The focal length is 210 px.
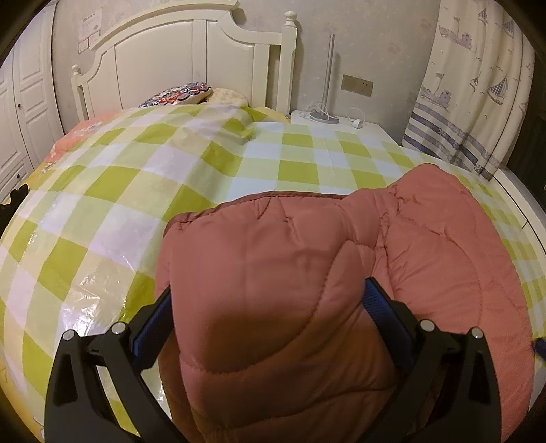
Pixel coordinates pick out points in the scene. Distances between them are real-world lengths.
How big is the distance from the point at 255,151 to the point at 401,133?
3.820ft

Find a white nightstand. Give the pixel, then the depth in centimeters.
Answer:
[341,124], 89.6 centimeters

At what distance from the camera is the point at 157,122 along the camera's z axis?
11.28 inches

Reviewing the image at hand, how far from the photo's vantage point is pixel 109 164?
8.21 inches

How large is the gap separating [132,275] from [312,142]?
35.7 centimetres

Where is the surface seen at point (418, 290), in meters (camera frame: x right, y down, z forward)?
(0.091, 0.040, 0.103)

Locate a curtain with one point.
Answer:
(478, 85)

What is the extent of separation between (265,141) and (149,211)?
24.6 cm

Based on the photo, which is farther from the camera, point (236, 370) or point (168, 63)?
point (168, 63)

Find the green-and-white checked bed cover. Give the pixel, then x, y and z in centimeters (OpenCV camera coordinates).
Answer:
[137,191], at (-14.6, -3.7, 19.3)

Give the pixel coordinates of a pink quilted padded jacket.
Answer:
(427, 245)

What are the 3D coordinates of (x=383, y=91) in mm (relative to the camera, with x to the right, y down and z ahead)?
(616, -743, 873)

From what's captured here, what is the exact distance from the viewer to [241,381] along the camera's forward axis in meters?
0.066

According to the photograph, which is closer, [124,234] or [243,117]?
[124,234]

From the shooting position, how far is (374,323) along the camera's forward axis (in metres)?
0.088

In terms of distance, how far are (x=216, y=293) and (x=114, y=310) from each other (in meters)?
0.120

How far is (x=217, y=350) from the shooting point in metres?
0.068

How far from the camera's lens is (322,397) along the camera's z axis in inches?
2.68

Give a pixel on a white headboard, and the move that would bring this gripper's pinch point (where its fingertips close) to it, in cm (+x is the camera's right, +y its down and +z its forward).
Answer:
(191, 65), offset (-42.6, -89.0, 69.2)

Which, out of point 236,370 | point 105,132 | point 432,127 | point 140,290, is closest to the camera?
point 236,370

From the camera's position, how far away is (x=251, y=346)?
73mm

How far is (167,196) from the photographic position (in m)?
0.205
